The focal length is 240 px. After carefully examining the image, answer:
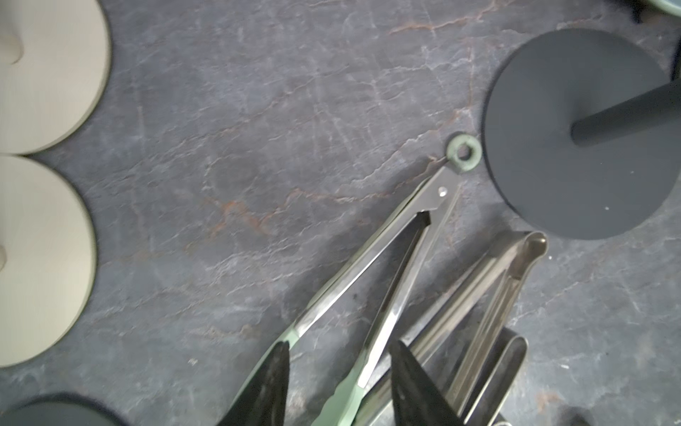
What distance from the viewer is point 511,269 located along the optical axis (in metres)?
0.163

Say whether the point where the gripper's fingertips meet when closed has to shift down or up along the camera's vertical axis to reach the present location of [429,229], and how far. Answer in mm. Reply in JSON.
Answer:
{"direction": "up", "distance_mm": 42}

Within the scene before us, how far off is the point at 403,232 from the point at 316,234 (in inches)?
2.46

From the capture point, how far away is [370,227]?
171mm

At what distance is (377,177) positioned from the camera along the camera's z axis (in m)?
0.172

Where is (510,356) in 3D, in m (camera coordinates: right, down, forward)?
(0.113, 0.087, 0.156)

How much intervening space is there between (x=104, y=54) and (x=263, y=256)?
17.8cm

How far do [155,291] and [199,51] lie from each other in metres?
0.166

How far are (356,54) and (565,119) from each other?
0.514ft

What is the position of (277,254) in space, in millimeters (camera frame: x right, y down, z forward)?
(-44, 26, 171)

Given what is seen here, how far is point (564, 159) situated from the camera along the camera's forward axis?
0.171 meters

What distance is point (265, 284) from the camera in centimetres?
17.0

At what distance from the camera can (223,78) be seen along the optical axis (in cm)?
17.2

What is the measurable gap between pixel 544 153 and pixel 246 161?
0.215m

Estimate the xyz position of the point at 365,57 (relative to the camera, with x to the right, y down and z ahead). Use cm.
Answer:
(2.0, -10.9, 17.5)

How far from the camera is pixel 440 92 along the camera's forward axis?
0.173m

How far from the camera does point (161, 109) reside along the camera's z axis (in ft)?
0.569

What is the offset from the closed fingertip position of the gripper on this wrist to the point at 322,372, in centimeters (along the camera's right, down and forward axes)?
(-1.1, 5.3, 7.2)

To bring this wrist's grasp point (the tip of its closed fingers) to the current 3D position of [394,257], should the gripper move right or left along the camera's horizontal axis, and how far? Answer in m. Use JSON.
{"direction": "right", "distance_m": 0.040}

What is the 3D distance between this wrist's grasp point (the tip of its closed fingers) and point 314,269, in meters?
0.078

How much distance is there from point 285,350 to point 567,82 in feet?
0.805

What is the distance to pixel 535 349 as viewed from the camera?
0.550 ft

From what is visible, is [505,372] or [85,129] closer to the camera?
[505,372]
